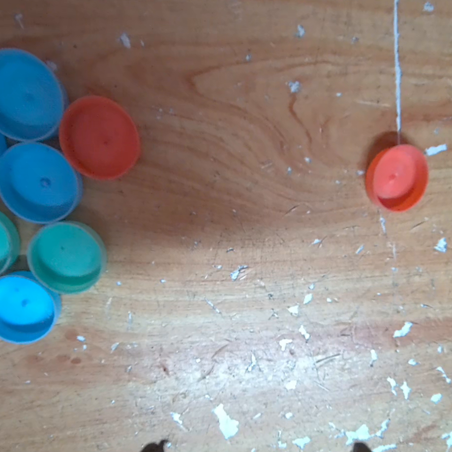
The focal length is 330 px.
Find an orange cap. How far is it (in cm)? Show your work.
Location: (99, 137)
Edge pixels: (69, 162), (127, 114)
Size in the image = sqrt((127 - 69)**2 + (162 - 114)**2) = 75 px
Actual size ~ 2.7 cm
Depth = focal length * actual size / size in the image = 330 * 2.7 / 75 = 11.9 cm
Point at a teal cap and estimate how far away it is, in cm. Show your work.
Location: (66, 254)
Edge pixels: (47, 286), (87, 226)
Size in the image = sqrt((87 - 47)**2 + (286 - 226)**2) = 72 px
Actual size ~ 2.9 cm
Depth = focal length * actual size / size in the image = 330 * 2.9 / 72 = 13.3 cm
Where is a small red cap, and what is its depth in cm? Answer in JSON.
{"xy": [397, 174], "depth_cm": 14.6}
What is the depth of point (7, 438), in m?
0.149
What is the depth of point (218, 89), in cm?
12.8
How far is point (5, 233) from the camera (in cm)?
12.3
